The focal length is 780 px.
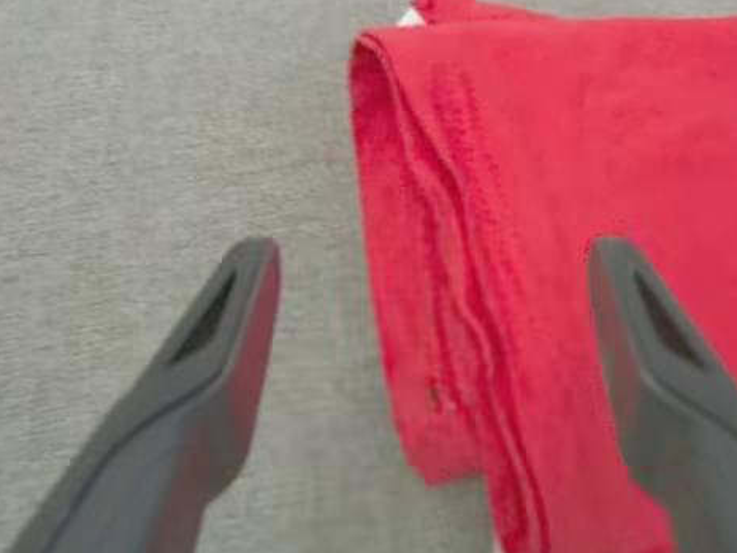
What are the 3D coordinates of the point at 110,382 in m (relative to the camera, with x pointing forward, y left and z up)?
(0.185, 0.059, -0.024)

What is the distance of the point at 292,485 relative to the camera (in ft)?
0.578

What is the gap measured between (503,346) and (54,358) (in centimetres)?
10.7

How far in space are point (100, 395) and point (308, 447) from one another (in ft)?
0.161

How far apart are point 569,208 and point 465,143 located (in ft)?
0.087

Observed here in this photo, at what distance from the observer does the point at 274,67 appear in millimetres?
240

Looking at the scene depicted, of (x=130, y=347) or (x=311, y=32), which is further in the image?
(x=311, y=32)

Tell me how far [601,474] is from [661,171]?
0.074 metres

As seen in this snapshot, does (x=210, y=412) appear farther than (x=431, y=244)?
No

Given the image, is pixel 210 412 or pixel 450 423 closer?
pixel 210 412

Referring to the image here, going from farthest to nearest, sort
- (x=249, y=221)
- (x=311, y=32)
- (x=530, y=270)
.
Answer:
(x=311, y=32)
(x=249, y=221)
(x=530, y=270)

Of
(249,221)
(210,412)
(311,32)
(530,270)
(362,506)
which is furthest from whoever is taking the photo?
(311,32)

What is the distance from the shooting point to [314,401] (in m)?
0.185

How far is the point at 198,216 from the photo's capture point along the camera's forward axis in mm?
210

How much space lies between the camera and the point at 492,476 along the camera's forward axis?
0.149 metres

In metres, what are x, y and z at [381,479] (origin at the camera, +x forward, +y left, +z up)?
(0.177, -0.003, -0.045)

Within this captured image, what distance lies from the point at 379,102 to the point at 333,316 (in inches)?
2.16

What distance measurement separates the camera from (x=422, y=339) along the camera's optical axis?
173 mm

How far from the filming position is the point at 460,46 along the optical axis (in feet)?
0.591

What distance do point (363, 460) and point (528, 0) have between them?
0.568 ft

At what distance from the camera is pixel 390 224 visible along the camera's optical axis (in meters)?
0.188

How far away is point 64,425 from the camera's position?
180 millimetres

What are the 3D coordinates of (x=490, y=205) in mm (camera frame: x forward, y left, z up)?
(159, -26, 15)
